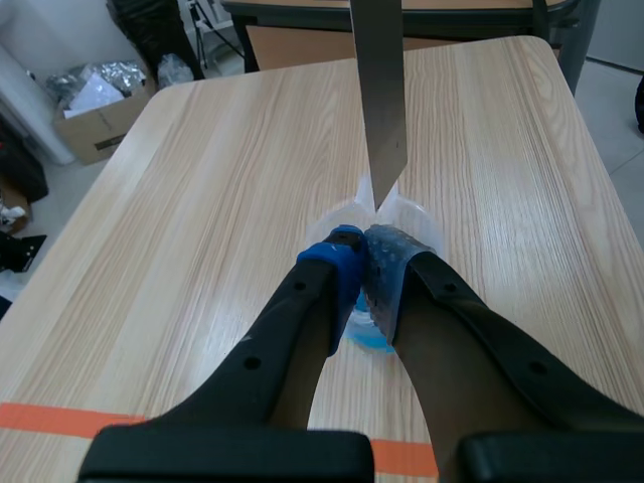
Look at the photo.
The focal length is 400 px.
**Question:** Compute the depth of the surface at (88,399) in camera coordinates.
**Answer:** Approximately 33.0 cm

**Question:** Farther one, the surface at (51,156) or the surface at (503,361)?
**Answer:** The surface at (51,156)

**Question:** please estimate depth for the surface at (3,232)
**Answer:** Approximately 158.1 cm

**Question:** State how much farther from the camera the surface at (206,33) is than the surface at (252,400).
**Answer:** Approximately 219.4 cm

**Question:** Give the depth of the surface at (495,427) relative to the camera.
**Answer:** Approximately 6.7 cm

